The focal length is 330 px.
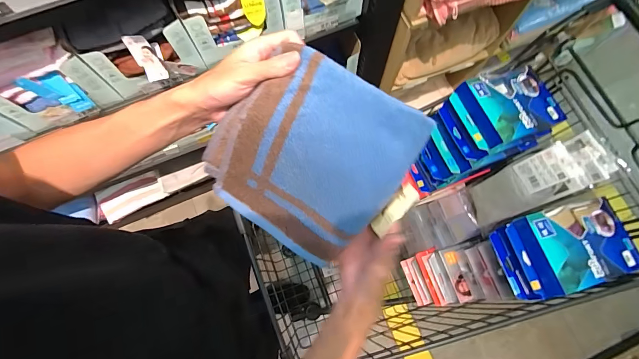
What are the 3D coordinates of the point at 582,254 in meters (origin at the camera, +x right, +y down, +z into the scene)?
(0.441, 0.126, 0.544)

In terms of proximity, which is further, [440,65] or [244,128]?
[440,65]

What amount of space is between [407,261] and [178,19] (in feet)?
2.531

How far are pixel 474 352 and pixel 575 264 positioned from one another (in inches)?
44.23

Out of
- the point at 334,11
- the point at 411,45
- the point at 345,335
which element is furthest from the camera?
the point at 411,45

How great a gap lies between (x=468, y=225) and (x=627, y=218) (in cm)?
27.4

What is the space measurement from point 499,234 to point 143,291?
22.48 inches

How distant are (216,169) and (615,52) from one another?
2261mm

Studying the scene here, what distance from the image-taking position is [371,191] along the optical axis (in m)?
0.302

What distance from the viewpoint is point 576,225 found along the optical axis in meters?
0.578

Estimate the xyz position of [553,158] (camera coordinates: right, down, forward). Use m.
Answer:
(0.442, -0.040, 0.614)

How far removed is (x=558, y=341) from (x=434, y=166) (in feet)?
4.105

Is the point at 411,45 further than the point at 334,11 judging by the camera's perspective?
Yes

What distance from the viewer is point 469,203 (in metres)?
0.774

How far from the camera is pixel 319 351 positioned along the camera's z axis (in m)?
0.353

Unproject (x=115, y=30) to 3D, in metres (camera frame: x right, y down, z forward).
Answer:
(-0.375, -0.275, 0.599)

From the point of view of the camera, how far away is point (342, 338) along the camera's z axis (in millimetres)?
344

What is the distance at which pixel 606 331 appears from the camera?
52.03 inches

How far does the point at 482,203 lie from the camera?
74.3 centimetres

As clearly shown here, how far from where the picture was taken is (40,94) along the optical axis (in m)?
0.653

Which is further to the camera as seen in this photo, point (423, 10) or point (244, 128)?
point (423, 10)

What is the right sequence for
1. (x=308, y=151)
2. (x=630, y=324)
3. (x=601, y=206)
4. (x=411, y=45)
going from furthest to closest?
(x=630, y=324) → (x=411, y=45) → (x=601, y=206) → (x=308, y=151)

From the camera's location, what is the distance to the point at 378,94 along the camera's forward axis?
0.963 feet
